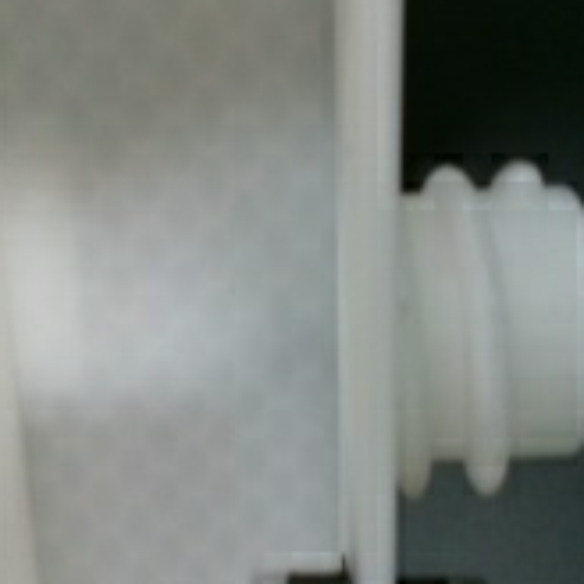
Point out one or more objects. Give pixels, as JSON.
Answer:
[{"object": "ribbed white knob", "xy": [514, 318]}, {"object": "thin upright white wall", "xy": [368, 247]}]

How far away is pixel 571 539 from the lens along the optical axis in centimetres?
11.8

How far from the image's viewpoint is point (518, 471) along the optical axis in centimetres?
11.6

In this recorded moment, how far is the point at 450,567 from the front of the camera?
0.389 ft

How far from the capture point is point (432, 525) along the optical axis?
11.7 cm
